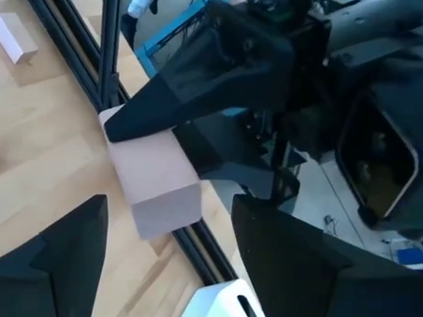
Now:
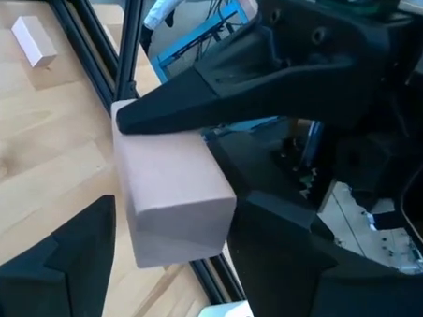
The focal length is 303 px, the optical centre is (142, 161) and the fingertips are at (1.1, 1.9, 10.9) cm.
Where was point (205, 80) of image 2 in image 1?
[169, 88]
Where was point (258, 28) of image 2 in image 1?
[208, 30]
